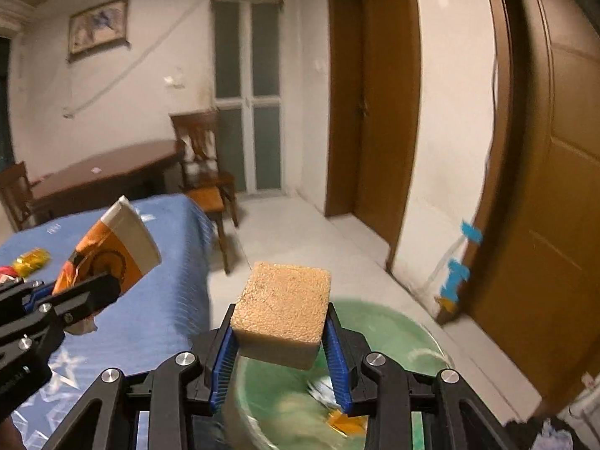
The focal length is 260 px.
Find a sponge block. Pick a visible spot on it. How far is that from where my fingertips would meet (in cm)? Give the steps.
Where the fingertips would meet: at (283, 314), depth: about 12.9 cm
Sponge block: at (283, 314), depth: about 10.3 cm
Forward = object depth - fingertip depth = 10.3 - 12.9 = -2.6 cm
Right of the fingertips: about 0.0 cm
Down from the fingertips: about -0.8 cm
Distance = sqrt(forward^2 + right^2 + down^2) = sqrt((-2.6)^2 + 0.0^2 + (-0.8)^2) = 2.7 cm
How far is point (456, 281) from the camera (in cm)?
99.9
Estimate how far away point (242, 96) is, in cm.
207.9
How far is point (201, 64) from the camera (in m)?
1.744
